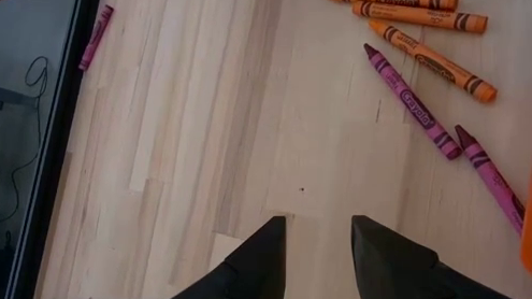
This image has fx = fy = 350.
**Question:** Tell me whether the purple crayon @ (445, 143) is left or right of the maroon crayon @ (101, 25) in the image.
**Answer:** right

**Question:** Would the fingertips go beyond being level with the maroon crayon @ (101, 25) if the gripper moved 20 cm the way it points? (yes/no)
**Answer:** No.

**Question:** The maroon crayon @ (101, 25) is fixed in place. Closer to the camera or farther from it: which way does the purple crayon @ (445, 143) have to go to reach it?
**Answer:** farther

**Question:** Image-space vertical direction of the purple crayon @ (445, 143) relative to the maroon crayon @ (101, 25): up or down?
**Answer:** down

